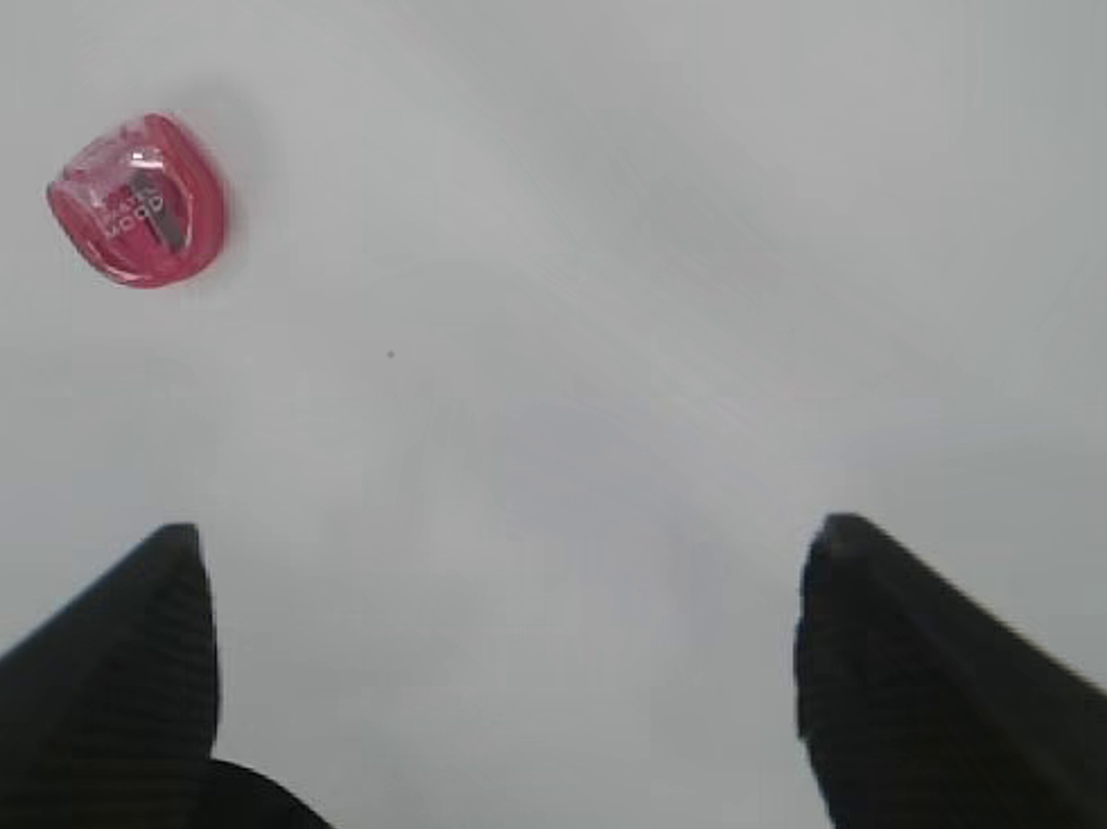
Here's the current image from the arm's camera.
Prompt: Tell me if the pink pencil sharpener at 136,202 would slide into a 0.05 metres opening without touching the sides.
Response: yep

